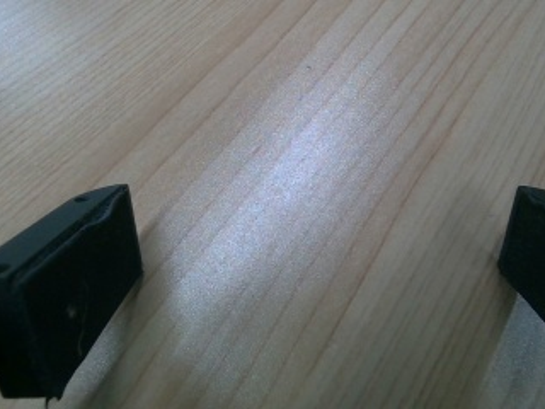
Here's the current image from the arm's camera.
### Find the distance between the spot at pixel column 527, row 144 and the camera. (in m) Format: JSON
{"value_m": 0.107}

### Find the distance between the spot at pixel column 414, row 174 and the camera. (in m) Format: JSON
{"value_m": 0.105}

### Find the distance between the spot at pixel column 351, row 144 and the camera. (in m) Format: JSON
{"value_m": 0.110}

### Find the distance between the spot at pixel column 206, row 50 and the camera. (in m) Format: JSON
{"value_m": 0.126}

### Find the distance between the spot at pixel column 195, row 19 and the camera. (in m) Format: JSON
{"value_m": 0.132}

### Find the distance between the spot at pixel column 329, row 275 and the camera. (in m) Format: JSON
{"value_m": 0.096}

